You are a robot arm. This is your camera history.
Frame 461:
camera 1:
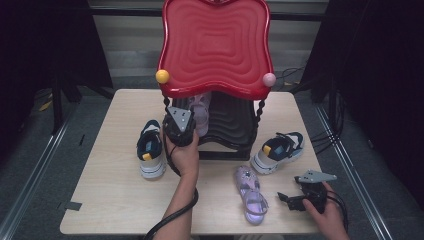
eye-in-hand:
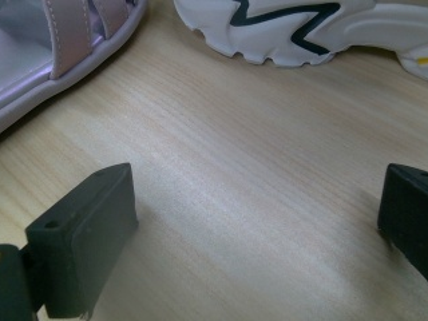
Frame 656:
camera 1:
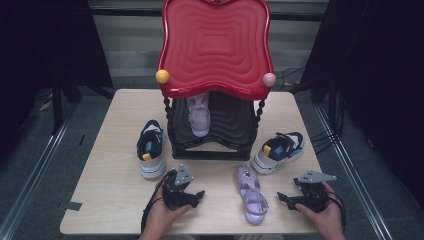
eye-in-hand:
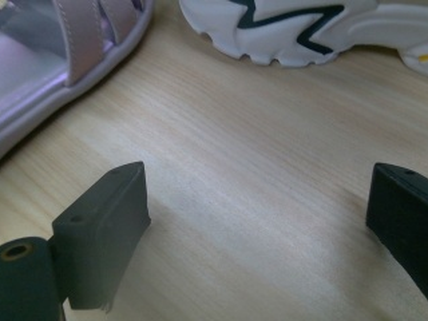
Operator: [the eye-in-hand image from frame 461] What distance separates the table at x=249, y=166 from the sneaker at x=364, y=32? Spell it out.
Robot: eight centimetres
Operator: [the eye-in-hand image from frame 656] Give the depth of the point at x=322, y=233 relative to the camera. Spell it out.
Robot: ten centimetres
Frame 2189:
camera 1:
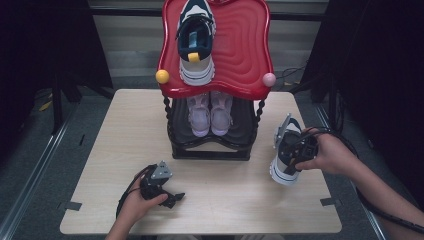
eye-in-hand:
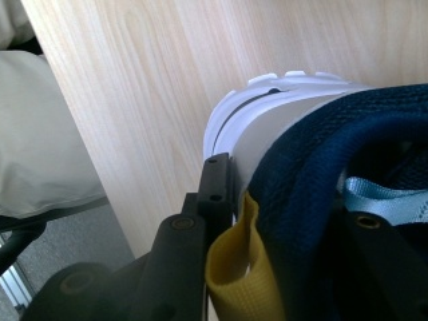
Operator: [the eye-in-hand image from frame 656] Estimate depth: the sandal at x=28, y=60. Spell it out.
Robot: thirteen centimetres
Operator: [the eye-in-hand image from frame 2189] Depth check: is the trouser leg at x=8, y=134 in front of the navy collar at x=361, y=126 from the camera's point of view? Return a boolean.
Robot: false
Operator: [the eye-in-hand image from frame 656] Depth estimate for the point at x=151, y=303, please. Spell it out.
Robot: nine centimetres
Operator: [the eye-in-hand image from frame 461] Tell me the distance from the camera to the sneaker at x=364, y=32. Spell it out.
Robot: twelve centimetres
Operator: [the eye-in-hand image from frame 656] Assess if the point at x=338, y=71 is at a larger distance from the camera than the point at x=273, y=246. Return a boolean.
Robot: true
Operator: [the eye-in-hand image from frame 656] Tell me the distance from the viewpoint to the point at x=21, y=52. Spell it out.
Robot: thirteen centimetres
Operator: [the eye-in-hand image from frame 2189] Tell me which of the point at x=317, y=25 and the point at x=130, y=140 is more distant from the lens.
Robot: the point at x=130, y=140
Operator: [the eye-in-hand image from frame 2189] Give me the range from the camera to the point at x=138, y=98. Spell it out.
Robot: twenty-three centimetres
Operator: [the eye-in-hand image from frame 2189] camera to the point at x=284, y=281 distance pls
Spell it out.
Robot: seven centimetres
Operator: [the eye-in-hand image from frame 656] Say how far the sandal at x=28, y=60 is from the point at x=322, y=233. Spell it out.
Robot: fourteen centimetres
